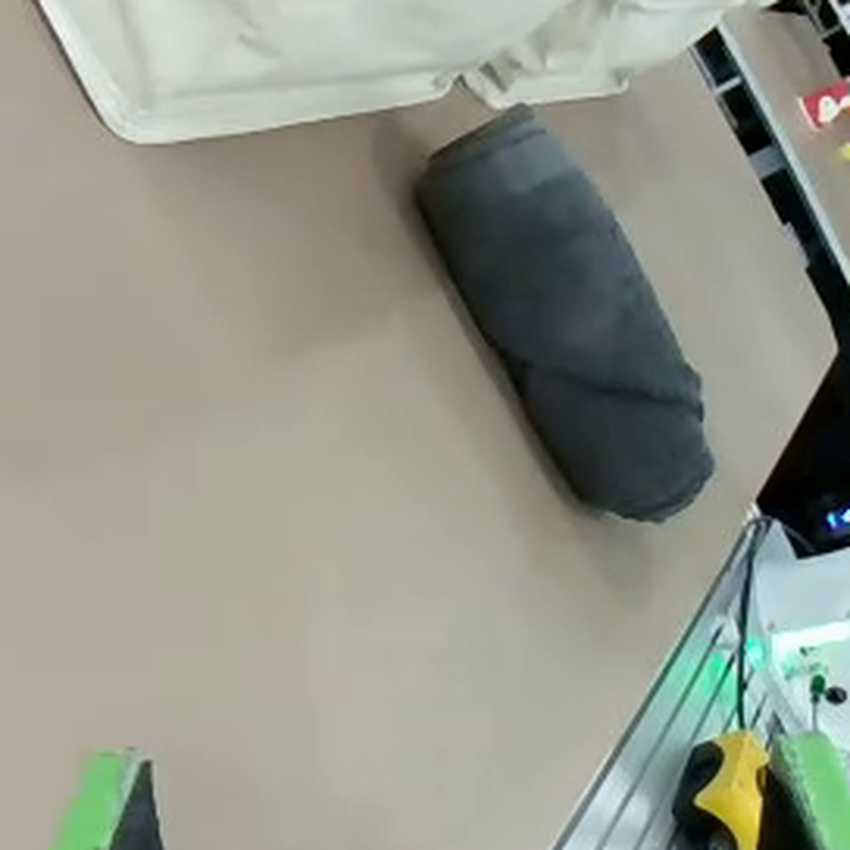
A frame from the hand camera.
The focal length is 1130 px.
Measured side to side, is the grey towel larger than 10 centimeters? Reply YES or NO. NO
Can u tell how long the grey towel is
Round it. 20 centimeters
The grey towel is how far from the camera? Round it. 52 centimeters
